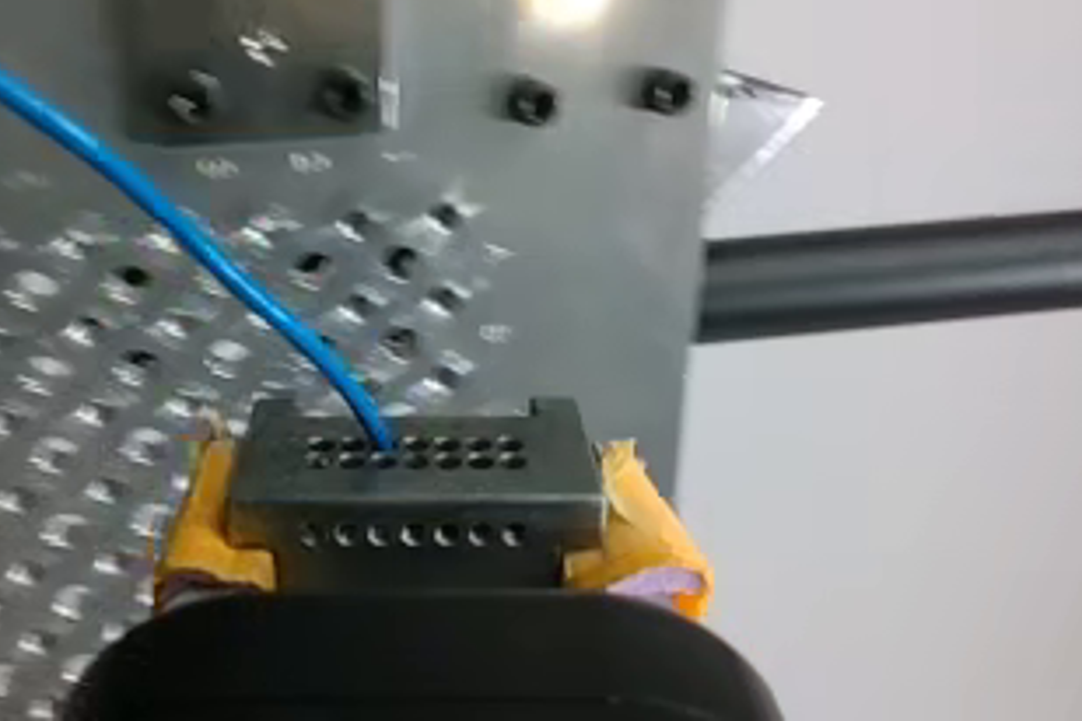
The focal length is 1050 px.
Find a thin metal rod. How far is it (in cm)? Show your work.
Pixel: (859, 278)
Edge pixels: (911, 224), (919, 318)
Size in pixels = √((919 - 911)² + (318 - 224)²) = 94 px
True size ≈ 2.7 cm
Depth = focal length · true size / size in pixels = 1050 · 2.7 / 94 = 30.2 cm
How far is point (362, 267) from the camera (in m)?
0.238
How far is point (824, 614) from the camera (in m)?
0.342
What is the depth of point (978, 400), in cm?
31.8
